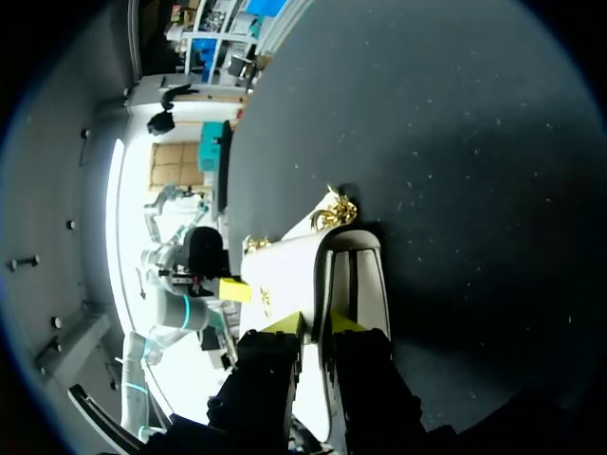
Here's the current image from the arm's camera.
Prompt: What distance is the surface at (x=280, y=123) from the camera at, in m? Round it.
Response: 0.25 metres

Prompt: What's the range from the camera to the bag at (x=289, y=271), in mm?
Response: 124 millimetres

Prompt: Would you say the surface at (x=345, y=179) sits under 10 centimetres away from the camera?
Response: No

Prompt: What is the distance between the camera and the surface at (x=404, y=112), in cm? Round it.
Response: 9 centimetres

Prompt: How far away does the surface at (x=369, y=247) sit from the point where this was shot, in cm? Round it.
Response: 11 centimetres

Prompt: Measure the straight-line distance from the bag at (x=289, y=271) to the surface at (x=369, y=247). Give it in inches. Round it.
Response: 2 inches

